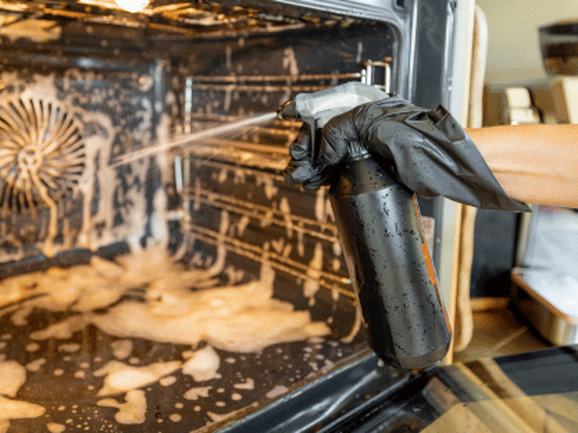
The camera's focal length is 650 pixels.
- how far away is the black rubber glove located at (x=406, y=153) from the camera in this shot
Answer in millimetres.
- Maybe 508 mm.
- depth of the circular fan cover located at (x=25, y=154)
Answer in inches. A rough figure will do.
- That's 37 in.
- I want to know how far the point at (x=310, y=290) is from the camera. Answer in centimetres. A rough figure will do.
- That's 88 cm.
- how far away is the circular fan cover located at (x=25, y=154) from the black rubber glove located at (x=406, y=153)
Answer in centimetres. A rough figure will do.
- roughly 61 cm
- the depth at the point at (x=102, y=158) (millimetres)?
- Estimated at 1035 mm.
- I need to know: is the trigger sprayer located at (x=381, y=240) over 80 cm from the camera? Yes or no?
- no
